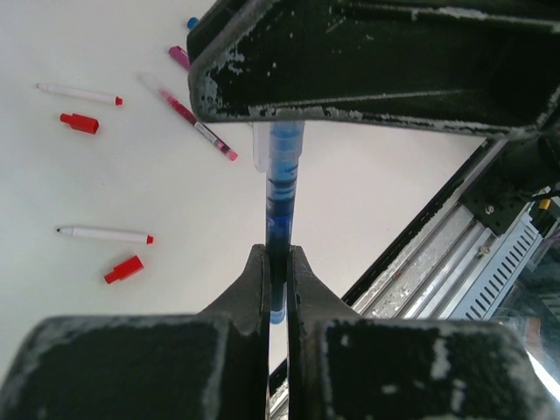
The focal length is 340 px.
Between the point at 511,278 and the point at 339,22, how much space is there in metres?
0.467

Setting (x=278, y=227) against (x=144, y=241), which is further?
(x=144, y=241)

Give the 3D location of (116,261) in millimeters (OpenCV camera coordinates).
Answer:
(-158, 48, 322)

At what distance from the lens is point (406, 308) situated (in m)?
0.378

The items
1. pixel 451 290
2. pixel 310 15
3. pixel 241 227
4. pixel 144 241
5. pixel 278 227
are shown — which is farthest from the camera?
pixel 451 290

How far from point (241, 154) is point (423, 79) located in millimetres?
324

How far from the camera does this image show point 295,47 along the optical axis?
0.066 m

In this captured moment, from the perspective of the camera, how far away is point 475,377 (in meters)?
0.031

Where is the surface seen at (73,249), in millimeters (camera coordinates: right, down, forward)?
(-196, 37, 316)

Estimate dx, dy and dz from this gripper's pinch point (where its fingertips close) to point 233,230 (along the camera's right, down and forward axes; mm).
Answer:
(-50, 2, 209)

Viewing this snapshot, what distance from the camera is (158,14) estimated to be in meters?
0.419

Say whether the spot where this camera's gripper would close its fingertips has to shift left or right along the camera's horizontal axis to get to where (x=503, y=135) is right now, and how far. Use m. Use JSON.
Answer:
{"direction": "right", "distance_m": 0.055}

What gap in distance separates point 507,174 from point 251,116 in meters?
0.482

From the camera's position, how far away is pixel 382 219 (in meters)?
0.407

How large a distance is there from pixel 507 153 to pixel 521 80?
0.456 metres

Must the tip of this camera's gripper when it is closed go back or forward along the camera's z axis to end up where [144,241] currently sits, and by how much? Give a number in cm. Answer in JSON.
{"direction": "forward", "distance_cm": 18.0}

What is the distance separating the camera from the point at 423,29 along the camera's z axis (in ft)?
0.221

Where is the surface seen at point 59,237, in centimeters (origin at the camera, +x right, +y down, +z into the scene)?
(-20.9, 2.5, 31.6)

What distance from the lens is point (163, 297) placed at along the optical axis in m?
0.322

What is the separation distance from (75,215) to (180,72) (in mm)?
201

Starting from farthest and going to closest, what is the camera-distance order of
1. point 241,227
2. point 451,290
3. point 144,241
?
point 451,290, point 241,227, point 144,241

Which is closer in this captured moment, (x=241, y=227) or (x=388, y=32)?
(x=388, y=32)

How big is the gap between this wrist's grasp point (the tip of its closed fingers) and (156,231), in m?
0.227

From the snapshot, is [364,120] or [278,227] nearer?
[364,120]

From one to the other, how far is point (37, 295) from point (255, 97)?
32.5 centimetres

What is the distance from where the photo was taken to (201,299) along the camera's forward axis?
330mm

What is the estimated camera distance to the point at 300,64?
0.225 feet
